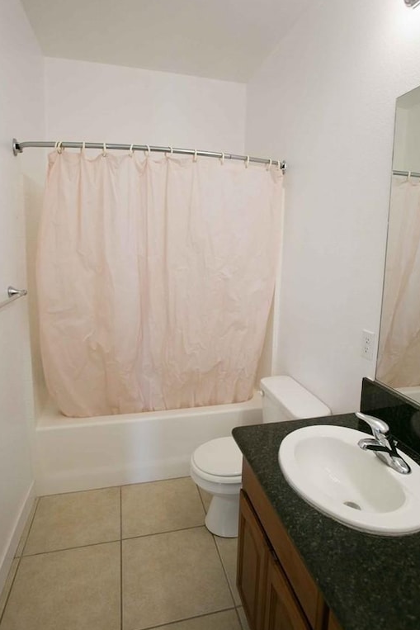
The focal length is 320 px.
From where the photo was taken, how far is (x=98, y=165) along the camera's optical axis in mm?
1712

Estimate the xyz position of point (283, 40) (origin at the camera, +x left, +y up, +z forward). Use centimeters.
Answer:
(-44, 163, 178)

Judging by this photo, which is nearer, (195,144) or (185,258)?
(185,258)

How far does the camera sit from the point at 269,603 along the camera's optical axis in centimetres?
102

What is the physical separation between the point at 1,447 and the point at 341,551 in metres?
1.38

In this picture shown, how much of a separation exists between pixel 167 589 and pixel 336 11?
2.65 metres

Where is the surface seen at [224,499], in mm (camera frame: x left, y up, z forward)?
(-79, -906, 1704)

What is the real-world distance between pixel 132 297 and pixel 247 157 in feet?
3.44

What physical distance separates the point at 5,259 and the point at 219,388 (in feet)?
4.67

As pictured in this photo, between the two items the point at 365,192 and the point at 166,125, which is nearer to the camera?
the point at 365,192

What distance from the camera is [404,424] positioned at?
44.2 inches

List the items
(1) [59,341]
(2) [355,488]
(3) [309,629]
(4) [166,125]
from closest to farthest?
1. (3) [309,629]
2. (2) [355,488]
3. (1) [59,341]
4. (4) [166,125]

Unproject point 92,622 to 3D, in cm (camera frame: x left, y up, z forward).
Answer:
(45, -117, 137)

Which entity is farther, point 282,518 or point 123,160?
point 123,160

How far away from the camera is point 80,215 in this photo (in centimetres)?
175

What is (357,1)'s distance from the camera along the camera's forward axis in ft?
4.02

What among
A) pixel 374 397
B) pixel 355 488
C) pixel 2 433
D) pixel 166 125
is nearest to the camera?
pixel 355 488

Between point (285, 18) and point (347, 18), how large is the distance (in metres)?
0.48

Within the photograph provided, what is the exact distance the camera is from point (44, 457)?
197 cm

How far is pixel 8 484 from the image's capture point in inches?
62.3

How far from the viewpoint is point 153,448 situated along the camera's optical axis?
2.09 m

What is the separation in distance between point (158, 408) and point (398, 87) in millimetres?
2029

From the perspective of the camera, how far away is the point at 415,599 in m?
0.65
